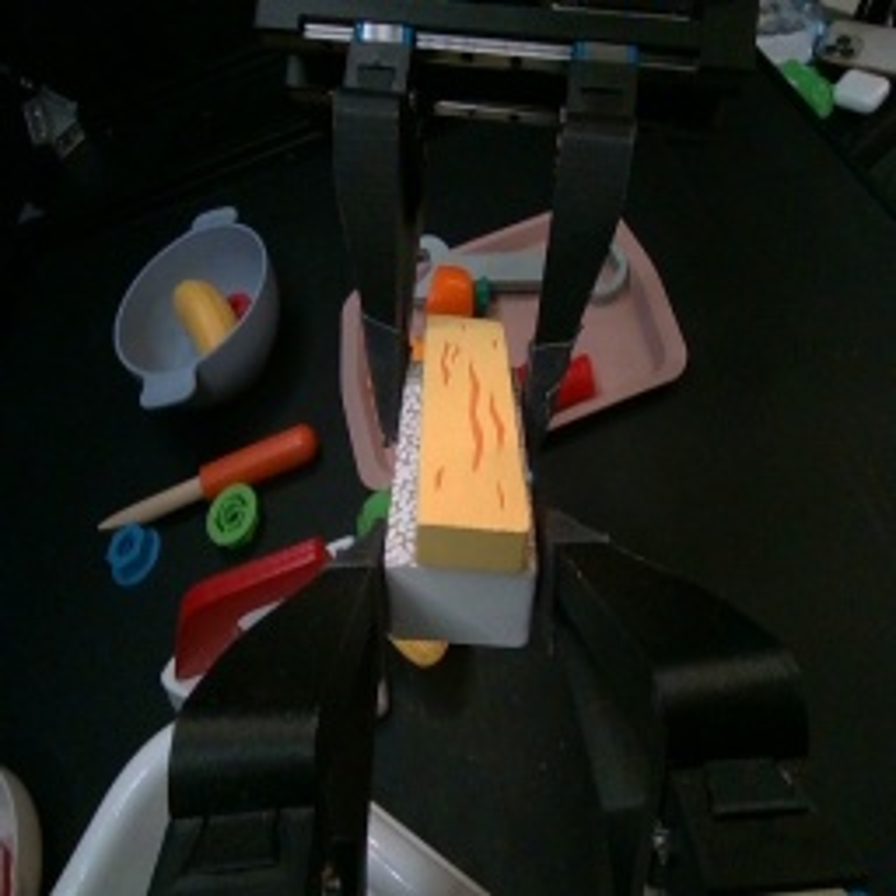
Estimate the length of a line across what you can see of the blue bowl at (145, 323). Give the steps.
Real size: about 12.9 cm
Edge pixels: (146, 266), (255, 375)
Apparent size = sqrt((255 - 146)^2 + (375 - 266)^2) = 154 px
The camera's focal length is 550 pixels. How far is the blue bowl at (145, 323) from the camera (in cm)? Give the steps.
Distance from the camera = focal length * real size / apparent size = 550 * 12.9 / 154 = 46.1 cm
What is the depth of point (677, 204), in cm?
44.2
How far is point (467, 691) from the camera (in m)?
0.301
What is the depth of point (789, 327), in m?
0.369
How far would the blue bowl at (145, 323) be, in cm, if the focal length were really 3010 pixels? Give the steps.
Distance from the camera = focal length * real size / apparent size = 3010 * 12.9 / 154 = 252.1 cm
